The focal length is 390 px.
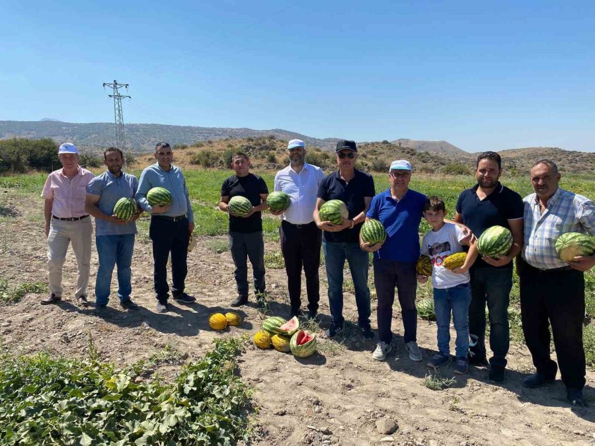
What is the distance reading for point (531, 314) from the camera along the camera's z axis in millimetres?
4535

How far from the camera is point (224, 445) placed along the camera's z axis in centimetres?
339

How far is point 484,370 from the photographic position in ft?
16.5

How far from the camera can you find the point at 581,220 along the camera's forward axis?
403 cm

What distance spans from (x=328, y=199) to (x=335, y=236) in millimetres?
543

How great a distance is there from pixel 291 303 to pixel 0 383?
12.8 ft

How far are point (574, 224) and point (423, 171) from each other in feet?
148

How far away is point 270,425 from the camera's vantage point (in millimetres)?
3869

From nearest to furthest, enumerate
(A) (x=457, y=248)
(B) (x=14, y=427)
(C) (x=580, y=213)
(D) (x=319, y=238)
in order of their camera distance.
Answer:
(B) (x=14, y=427)
(C) (x=580, y=213)
(A) (x=457, y=248)
(D) (x=319, y=238)

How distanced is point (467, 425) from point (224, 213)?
1265 cm

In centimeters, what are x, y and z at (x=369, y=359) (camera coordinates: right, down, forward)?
(98, 186, 526)

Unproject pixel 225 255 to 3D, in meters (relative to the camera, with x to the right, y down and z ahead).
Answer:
(-1.91, 0.86, 10.31)

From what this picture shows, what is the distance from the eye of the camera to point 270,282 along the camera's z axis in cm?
832

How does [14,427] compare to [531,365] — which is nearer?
[14,427]

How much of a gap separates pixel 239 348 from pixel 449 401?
2709 mm

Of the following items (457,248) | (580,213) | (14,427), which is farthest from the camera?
(457,248)

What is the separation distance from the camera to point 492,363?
15.6ft

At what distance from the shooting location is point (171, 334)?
5.88 metres

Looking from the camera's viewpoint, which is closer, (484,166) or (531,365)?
(484,166)

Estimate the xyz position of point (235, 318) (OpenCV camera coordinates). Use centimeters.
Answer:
(-99, 153, 619)

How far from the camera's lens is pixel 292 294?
254 inches

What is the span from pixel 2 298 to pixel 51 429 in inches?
180

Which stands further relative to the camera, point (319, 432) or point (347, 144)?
point (347, 144)
